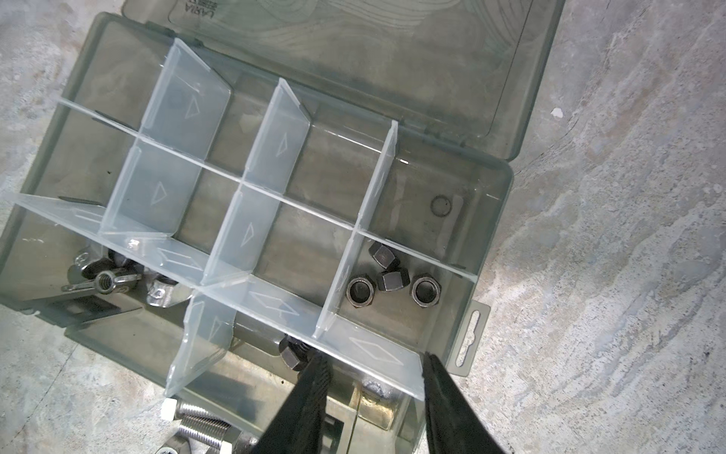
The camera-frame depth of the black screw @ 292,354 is 176 millimeters.
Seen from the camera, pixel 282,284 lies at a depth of 201 millimeters.
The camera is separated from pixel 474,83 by 202 millimeters.
